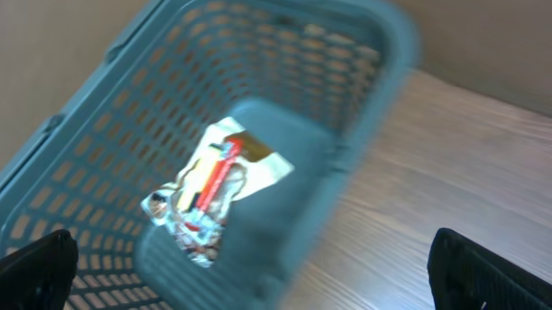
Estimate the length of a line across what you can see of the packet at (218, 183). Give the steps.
True size ≈ 20.5 cm
Opposite edges: (173, 236), (257, 139)
Size in the image = √((257 - 173)² + (236 - 139)²) = 128 px
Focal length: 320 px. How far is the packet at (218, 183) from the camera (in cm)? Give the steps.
Distance from the camera = focal length × true size / size in the image = 320 × 20.5 / 128 = 51.2 cm
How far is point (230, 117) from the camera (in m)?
0.57
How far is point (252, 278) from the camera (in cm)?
45.7
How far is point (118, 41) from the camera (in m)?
0.37
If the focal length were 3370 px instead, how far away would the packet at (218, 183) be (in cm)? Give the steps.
Distance from the camera = focal length × true size / size in the image = 3370 × 20.5 / 128 = 539.7 cm
